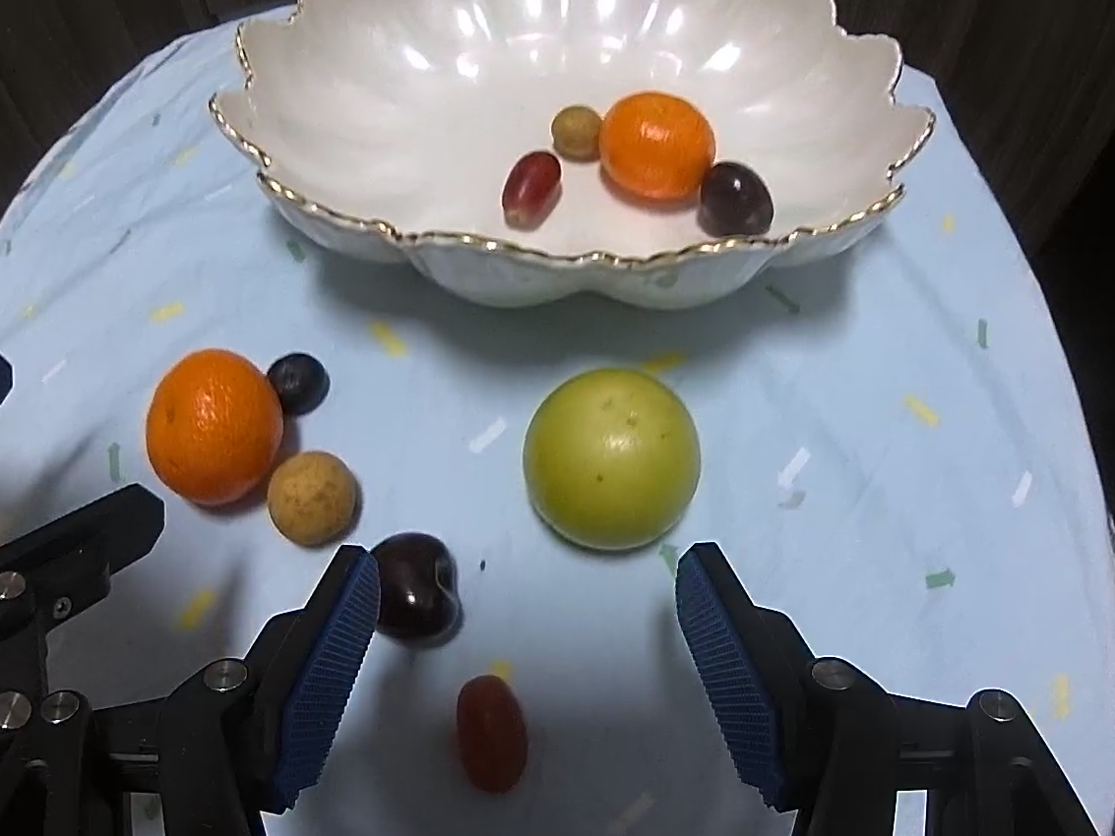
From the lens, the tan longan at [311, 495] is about 6.3 in away.
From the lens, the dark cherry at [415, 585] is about 5.8 in away.
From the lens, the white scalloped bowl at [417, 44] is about 11.0 in away.
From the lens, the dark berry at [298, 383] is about 7.5 in away.
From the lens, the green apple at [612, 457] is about 5.6 in away.
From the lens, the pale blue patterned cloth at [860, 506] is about 6.7 in away.
